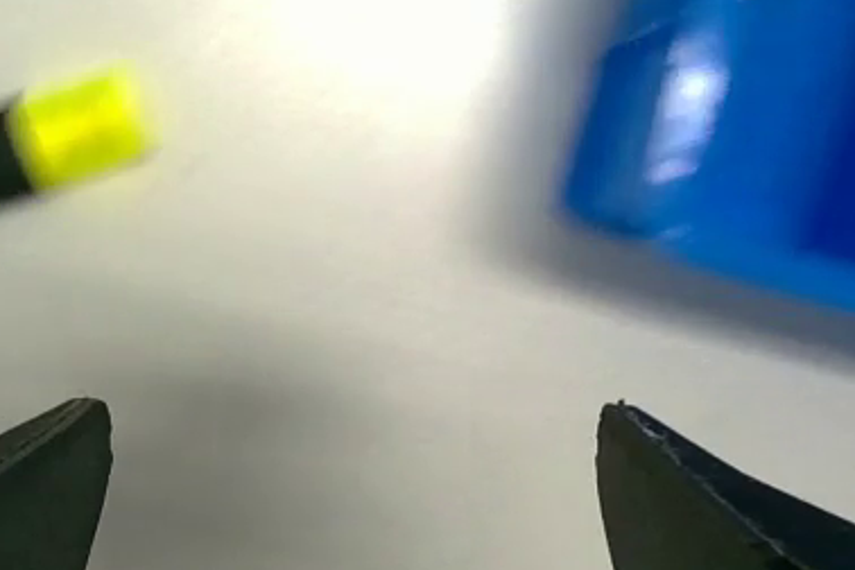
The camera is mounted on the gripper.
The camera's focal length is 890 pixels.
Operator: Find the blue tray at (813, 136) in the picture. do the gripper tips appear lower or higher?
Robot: lower
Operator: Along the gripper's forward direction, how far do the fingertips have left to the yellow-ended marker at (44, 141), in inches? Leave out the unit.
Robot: 4.7
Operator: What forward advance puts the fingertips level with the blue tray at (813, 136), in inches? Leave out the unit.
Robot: 6.0
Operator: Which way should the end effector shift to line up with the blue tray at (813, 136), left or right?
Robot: right
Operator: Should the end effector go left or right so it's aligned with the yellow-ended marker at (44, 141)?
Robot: left
